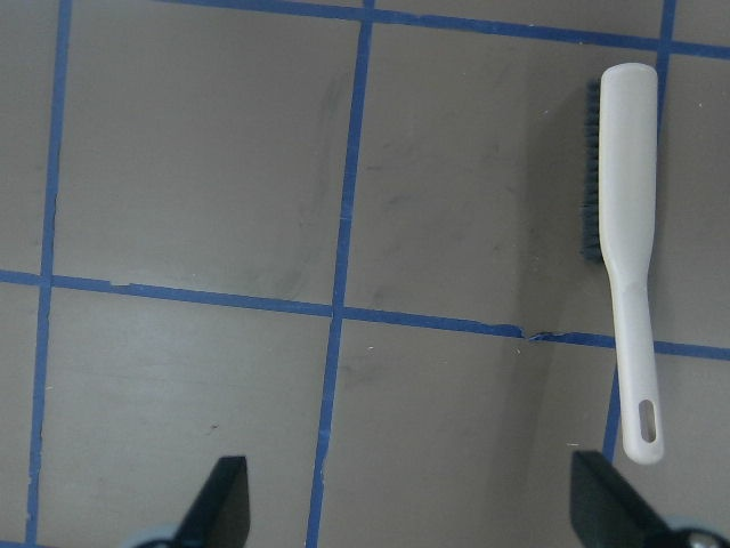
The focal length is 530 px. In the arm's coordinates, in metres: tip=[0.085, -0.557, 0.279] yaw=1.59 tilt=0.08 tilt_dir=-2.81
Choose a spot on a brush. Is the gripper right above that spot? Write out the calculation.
Brush: pixel (619, 206)
Spot straight below the gripper: (392, 338)
Offset right in the image ≈ 0.163 m
Offset up in the image ≈ 0.101 m
Image right, in the arm's axes = (cos(yaw), sin(yaw)) = (cos(1.59), sin(1.59)) = (-0.019, 1.000)
Image up, in the arm's axes = (-sin(yaw), cos(yaw)) = (-1.000, -0.019)
Move = offset right × image right + offset up × image up = 0.163 × (-0.019, 1.000) + 0.101 × (-1.000, -0.019) = (-0.104, 0.161) m
Target = tip + move = (0.085, -0.557) + (-0.104, 0.161) = (-0.019, -0.396) m
Distance to move = √((-0.104)² + 0.161²) = 0.192 m
Lined up (within 0.02 m)? 0.192 ≥ 0.02, so no
